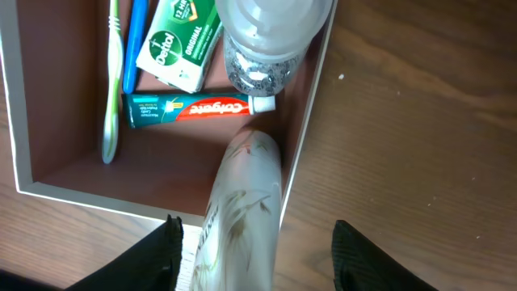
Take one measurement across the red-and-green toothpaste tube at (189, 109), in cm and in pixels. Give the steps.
Actual size ≈ 14.1 cm
Edges: (124, 110), (274, 109)
Size in the image = √((274 - 124)² + (110 - 109)²) = 150 px
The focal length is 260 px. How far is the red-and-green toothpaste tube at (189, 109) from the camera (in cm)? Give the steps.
Depth = focal length × actual size / size in the image = 260 × 14.1 / 150 = 24.4 cm
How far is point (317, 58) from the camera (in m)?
0.15
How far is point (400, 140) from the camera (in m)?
0.26
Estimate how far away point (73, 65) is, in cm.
22.4
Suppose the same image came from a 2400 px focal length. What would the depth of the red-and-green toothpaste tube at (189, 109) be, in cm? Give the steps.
Depth = focal length × actual size / size in the image = 2400 × 14.1 / 150 = 225.6 cm
